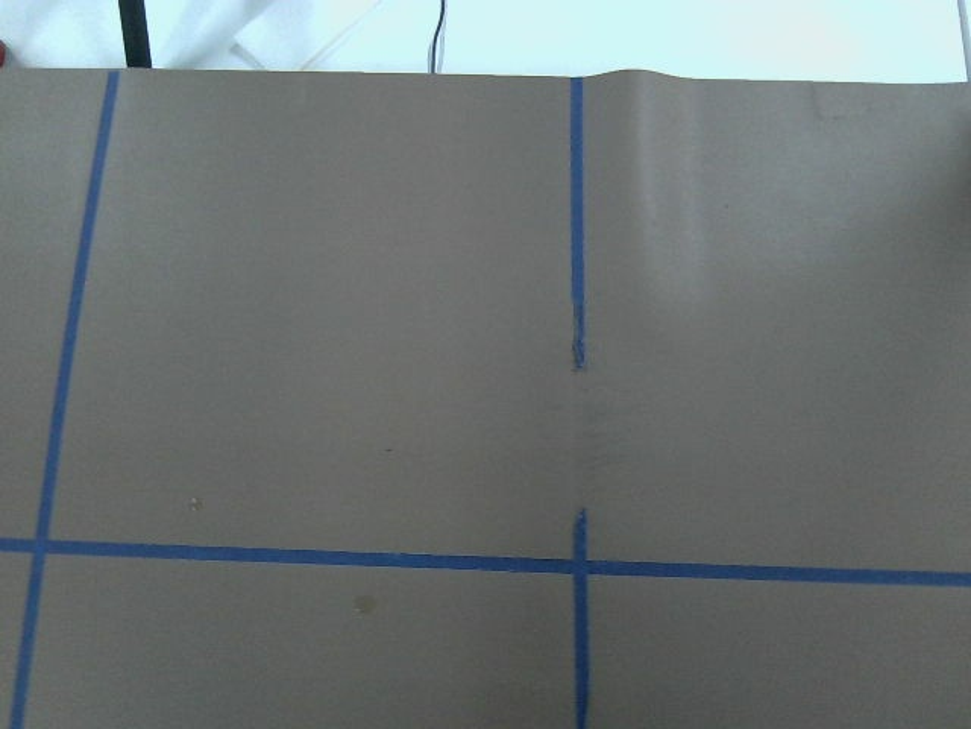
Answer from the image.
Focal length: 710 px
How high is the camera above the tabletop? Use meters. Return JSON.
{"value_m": 0.529}
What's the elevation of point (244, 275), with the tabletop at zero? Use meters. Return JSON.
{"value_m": 0.000}
